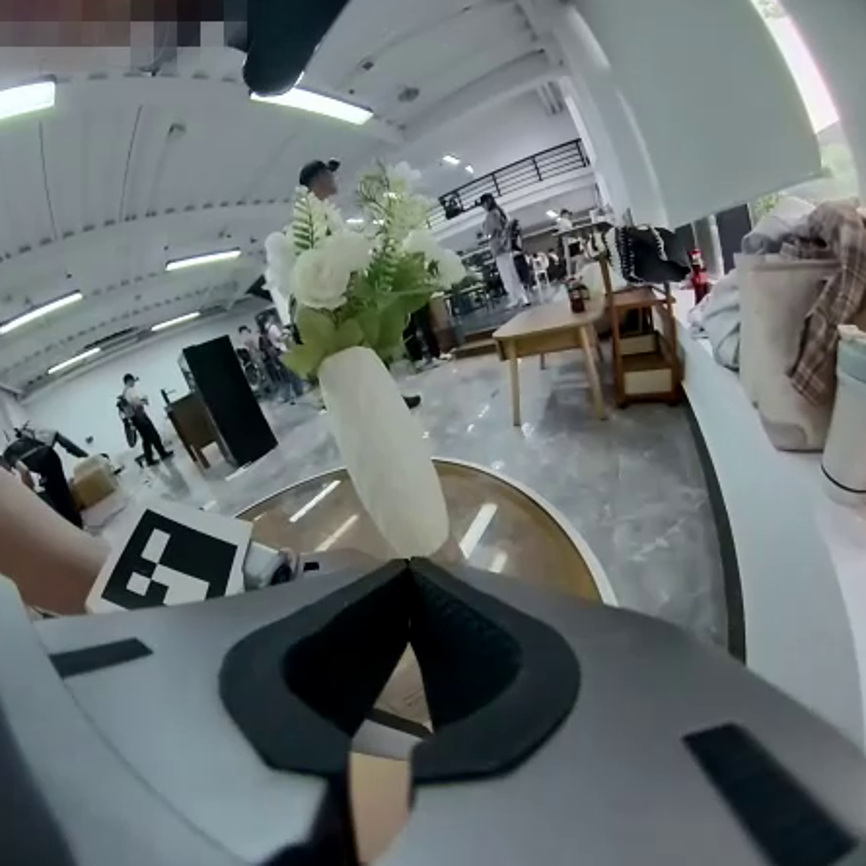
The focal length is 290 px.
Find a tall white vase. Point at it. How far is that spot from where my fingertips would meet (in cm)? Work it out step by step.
Where the fingertips would meet: at (392, 549), depth ~ 10.7 cm
Tall white vase: at (382, 444), depth ~ 23.2 cm
Ahead = object depth - fingertip depth = 23.2 - 10.7 = 12.5 cm
Right of the fingertips ~ -1.6 cm
Down from the fingertips ~ -2.7 cm
Total distance = sqrt(ahead**2 + right**2 + down**2) = sqrt(12.5**2 + (-1.6)**2 + (-2.7)**2) = 12.9 cm
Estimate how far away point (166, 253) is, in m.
3.31
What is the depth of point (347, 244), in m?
0.18
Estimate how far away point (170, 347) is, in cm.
433.6
